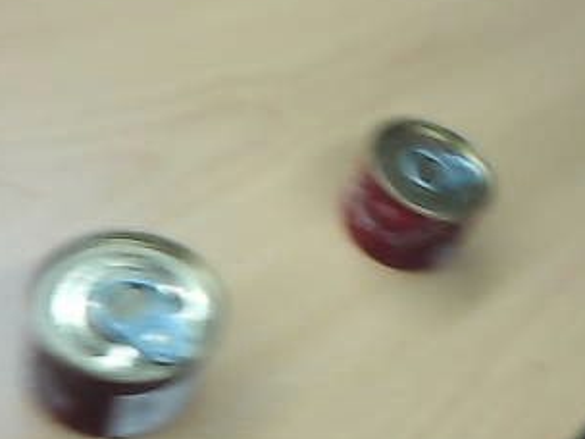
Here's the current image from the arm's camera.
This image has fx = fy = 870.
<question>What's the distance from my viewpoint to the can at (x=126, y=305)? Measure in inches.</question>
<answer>10.3 in</answer>
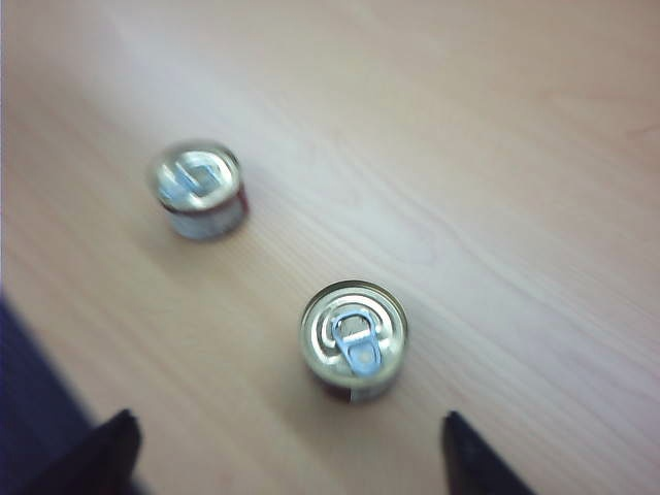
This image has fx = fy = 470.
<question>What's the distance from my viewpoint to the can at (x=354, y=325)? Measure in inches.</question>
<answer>9.0 in</answer>
